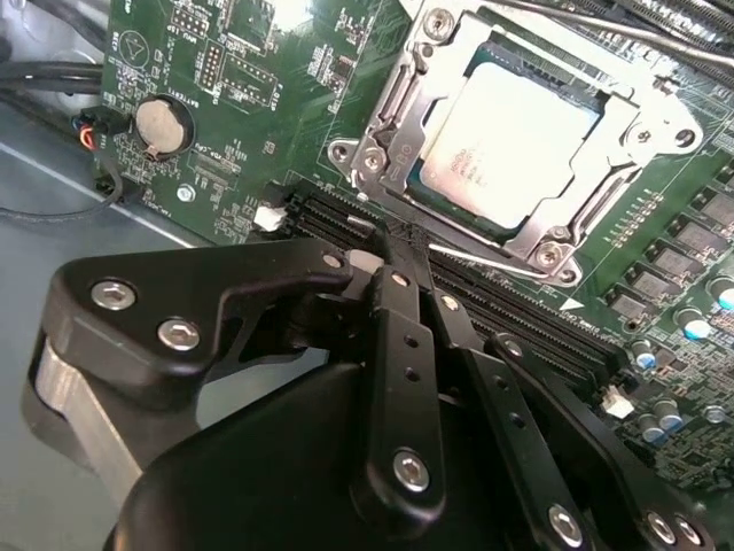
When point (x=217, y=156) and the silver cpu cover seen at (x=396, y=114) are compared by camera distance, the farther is point (x=217, y=156).
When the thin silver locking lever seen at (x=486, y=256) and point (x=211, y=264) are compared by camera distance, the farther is the thin silver locking lever seen at (x=486, y=256).
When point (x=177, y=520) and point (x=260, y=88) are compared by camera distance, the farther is point (x=260, y=88).
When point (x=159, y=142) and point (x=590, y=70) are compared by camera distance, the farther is point (x=159, y=142).
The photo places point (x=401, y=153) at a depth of 15.2 centimeters.
